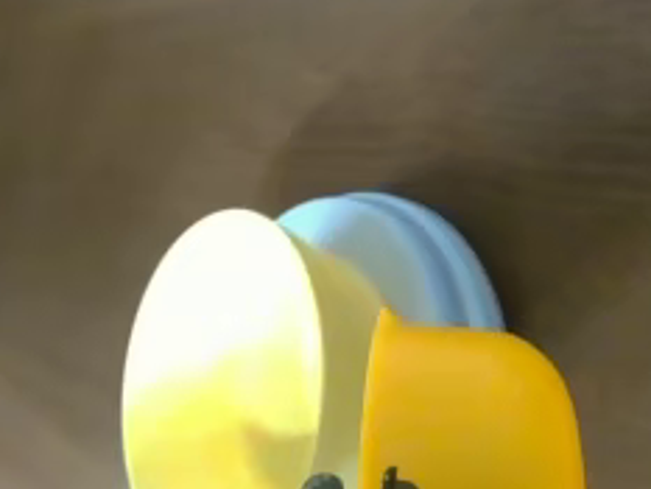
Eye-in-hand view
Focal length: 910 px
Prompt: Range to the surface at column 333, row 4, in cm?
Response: about 43.4 centimetres

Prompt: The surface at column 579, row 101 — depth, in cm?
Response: about 31.1 centimetres

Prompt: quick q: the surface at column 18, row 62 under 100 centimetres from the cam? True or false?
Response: true

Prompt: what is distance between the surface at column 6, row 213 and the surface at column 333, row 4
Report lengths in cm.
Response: about 40.5 centimetres

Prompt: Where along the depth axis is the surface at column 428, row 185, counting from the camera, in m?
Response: about 0.363 metres

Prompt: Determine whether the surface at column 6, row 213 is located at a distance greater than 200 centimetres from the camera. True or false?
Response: false

